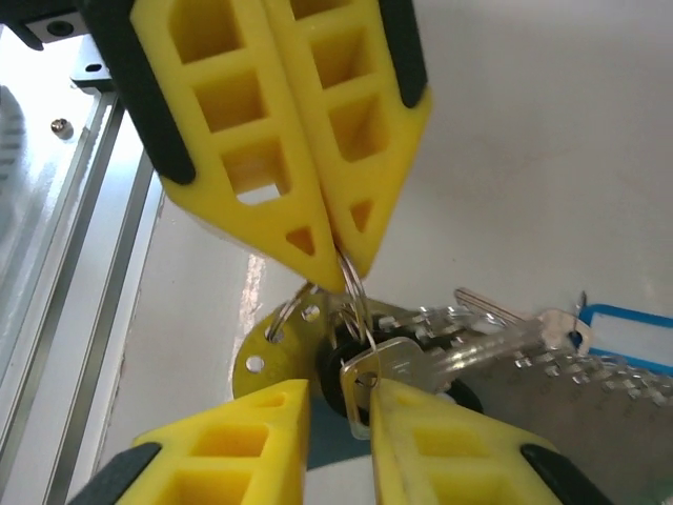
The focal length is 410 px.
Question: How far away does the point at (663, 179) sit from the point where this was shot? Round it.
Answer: 0.18 m

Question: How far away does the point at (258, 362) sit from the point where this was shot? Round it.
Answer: 0.09 m

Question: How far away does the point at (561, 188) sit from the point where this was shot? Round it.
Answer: 0.19 m

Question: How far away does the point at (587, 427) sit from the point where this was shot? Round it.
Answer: 0.11 m

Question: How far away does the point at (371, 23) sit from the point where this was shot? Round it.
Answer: 0.07 m

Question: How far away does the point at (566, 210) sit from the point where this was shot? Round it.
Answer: 0.18 m

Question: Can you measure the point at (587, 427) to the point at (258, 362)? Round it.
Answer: 0.09 m

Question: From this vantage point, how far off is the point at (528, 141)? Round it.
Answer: 0.20 m

